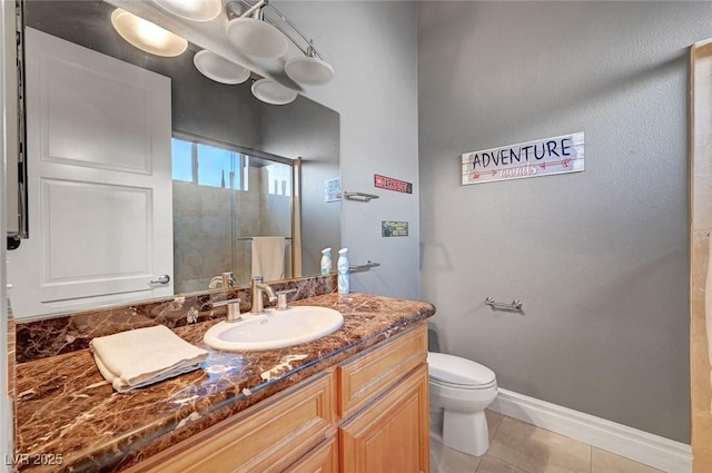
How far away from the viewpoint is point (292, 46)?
1.46 m

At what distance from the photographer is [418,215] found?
7.63ft

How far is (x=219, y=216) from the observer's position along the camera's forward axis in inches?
46.3

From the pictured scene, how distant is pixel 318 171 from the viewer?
160 cm

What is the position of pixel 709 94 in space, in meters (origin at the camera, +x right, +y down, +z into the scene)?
(1.61, -0.65, 1.34)

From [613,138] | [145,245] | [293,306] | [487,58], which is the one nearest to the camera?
[145,245]

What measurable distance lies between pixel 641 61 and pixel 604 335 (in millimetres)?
1463

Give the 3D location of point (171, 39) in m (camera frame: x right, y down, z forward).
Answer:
(-0.66, -0.71, 1.06)

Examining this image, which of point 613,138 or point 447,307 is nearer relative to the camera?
point 613,138

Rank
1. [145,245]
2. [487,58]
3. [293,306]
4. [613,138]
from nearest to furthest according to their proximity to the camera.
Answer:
[145,245]
[293,306]
[613,138]
[487,58]

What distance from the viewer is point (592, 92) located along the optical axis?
166 centimetres

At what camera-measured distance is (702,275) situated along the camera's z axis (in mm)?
1362

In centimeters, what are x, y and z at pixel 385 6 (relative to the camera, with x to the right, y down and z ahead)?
(20, -159, 202)

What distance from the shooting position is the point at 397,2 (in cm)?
213

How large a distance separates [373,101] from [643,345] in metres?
2.05

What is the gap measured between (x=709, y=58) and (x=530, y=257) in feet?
3.92

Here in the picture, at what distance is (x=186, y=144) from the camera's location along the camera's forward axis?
3.57 ft

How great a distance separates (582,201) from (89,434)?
2.17 m

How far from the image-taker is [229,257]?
47.5 inches

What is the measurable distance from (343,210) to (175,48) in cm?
102

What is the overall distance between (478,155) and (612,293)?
1113 millimetres

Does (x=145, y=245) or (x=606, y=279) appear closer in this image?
(x=145, y=245)

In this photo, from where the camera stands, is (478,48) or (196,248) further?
(478,48)
